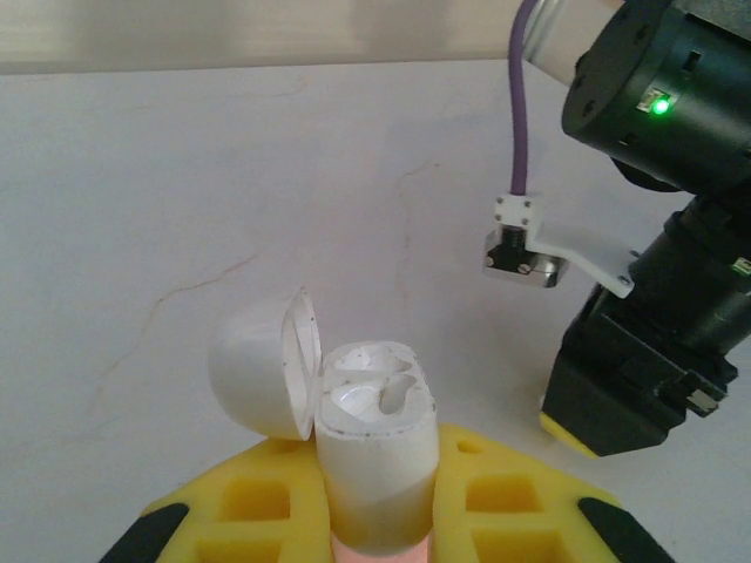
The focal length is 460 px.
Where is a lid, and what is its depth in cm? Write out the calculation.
Position in the image: (261, 366)
Endpoints: (265, 303), (265, 435)
Size in the image = 435 − 303 = 132 px
Actual size ≈ 2.1 cm
Distance from the camera = focal length × actual size / size in the image = 460 × 2.1 / 132 = 7.3 cm
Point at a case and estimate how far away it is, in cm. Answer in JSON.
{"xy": [376, 452], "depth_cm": 6.7}
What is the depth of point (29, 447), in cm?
20.4
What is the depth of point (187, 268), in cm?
29.7
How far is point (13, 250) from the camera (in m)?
0.273
